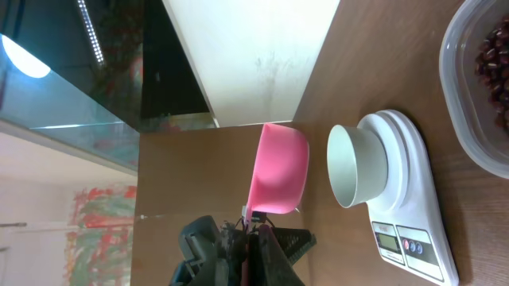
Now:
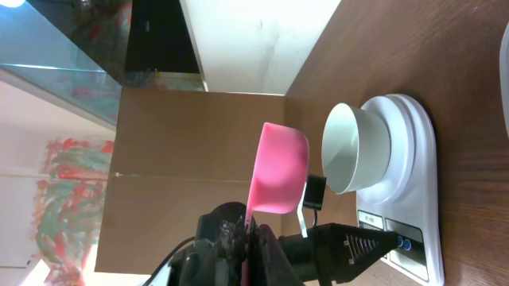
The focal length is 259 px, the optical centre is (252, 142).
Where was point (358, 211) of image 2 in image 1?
[372, 223]
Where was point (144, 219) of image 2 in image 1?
[171, 259]
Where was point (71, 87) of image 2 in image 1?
[93, 140]
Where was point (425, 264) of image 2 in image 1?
[437, 264]
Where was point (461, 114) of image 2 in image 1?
[441, 121]
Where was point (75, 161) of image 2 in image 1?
[100, 209]
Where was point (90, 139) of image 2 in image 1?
[113, 186]
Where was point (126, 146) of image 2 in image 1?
[148, 189]
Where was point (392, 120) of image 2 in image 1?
[384, 134]
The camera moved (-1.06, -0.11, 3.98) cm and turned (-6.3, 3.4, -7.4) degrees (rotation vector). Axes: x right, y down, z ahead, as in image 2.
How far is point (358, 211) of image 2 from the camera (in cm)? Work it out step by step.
Same point in image 1: (372, 223)
Lens distortion: small
Without the rotation = (372, 223) rotated by (6.3, -3.4, 7.4) degrees = (342, 204)
Disparity in x = 342 - 358 = -16 px
Pixels from centre = 342 - 252 = 90 px
Depth = (focal length * move right - pixels from centre * move ahead) / disparity = (259 * (-1.06) - 90 * 3.98) / (-16) = (-274.54 - 358.2) / (-16) = -632.74 / (-16) = 39.5 cm
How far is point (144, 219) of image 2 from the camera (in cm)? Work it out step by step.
Same point in image 1: (171, 259)
Lens distortion: small
Without the rotation = (171, 259) rotated by (6.3, -3.4, 7.4) degrees = (145, 216)
Disparity in y = 216 - 219 = -3 px, too small to triangulate
Estimated depth ≈ 110.7 cm
